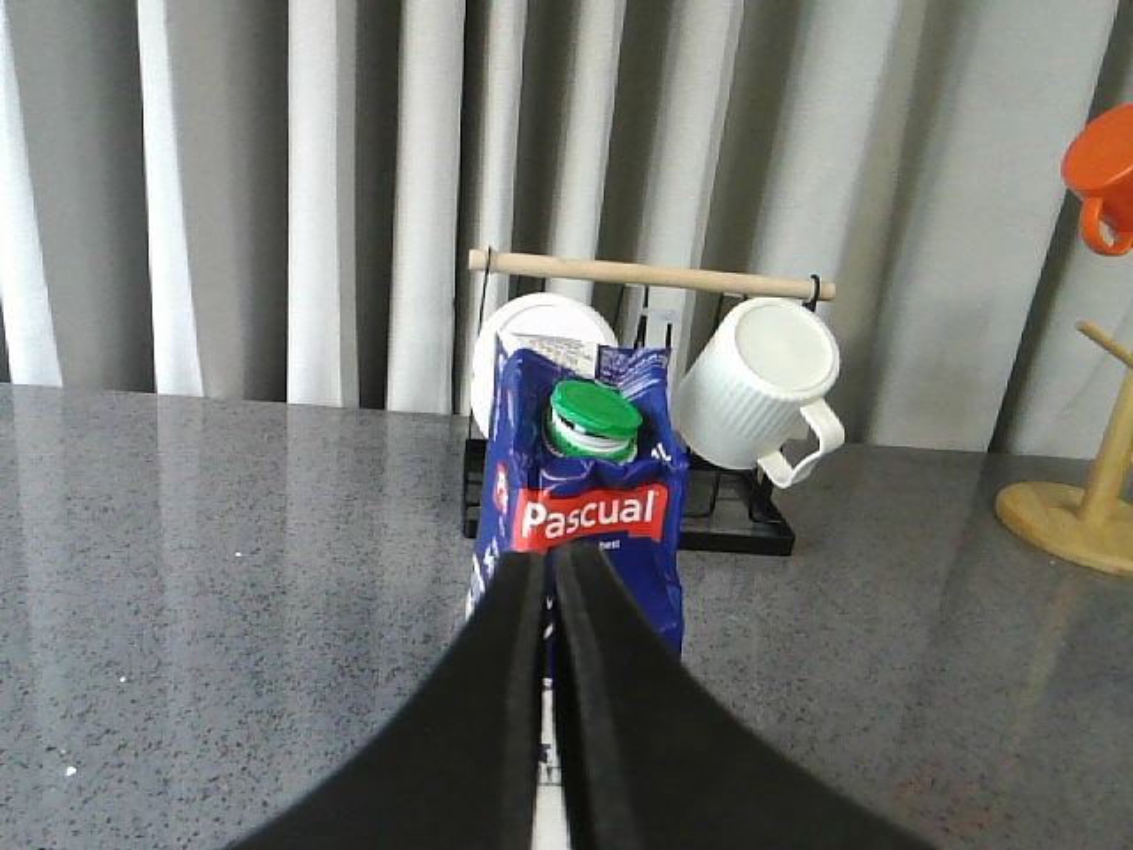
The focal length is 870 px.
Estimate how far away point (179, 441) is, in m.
0.652
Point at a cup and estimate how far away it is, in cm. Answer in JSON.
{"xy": [765, 370], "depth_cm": 51.6}
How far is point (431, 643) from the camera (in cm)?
46.3
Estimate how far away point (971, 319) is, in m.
0.770
